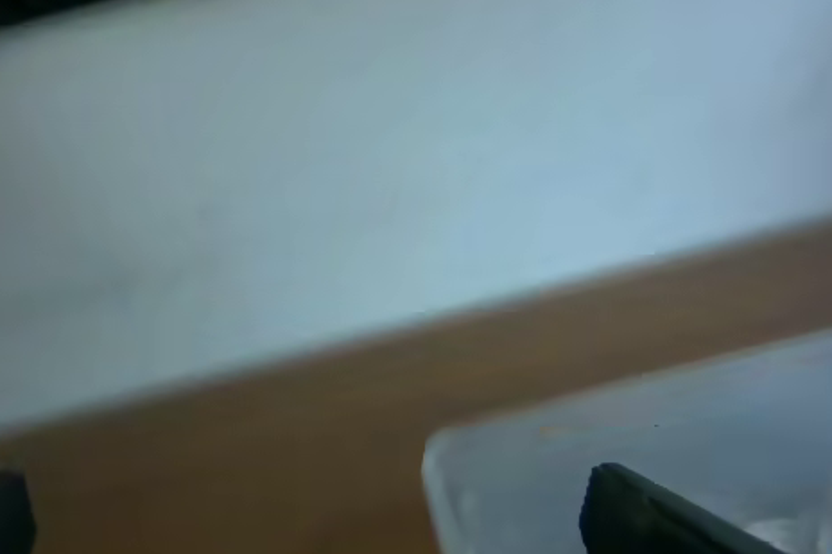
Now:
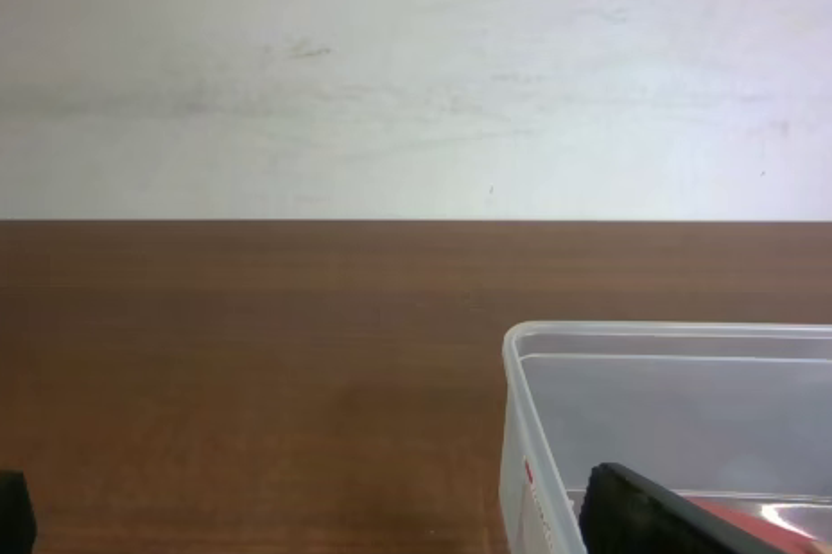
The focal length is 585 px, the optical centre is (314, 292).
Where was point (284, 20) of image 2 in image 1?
[187, 201]
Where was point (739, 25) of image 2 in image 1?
[572, 113]
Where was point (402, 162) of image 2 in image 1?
[325, 294]
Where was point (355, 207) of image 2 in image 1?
[295, 344]
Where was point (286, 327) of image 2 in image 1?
[249, 485]
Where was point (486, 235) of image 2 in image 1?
[420, 341]
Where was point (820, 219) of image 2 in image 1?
[703, 248]
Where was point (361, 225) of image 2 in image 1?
[304, 360]
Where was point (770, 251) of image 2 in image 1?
[669, 290]
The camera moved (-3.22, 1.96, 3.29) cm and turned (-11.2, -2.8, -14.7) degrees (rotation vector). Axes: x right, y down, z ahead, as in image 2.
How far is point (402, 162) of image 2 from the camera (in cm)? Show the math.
Same point in image 1: (325, 294)
Lens distortion: small
With the camera's turn undone = (325, 294) rotated by (11.2, 2.8, 14.7) degrees = (368, 186)
Shift in x = 368 - 402 = -34 px
Pixels from centre = 368 - 314 = 54 px
Depth = (focal length * move right - pixels from centre * move ahead) / shift = (585 * (-3.22) - 54 * 3.29) / (-34) = (-1883.7 - 177.66) / (-34) = -2061.36 / (-34) = 60.6 cm
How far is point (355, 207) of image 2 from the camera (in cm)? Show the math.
Same point in image 1: (295, 344)
Lens distortion: small
With the camera's turn undone = (295, 344) rotated by (11.2, 2.8, 14.7) degrees = (325, 228)
Shift in x = 325 - 355 = -30 px
Pixels from centre = 325 - 314 = 11 px
Depth = (focal length * move right - pixels from centre * move ahead) / shift = (585 * (-3.22) - 11 * 3.29) / (-30) = (-1883.7 - 36.19) / (-30) = -1919.89 / (-30) = 64.0 cm
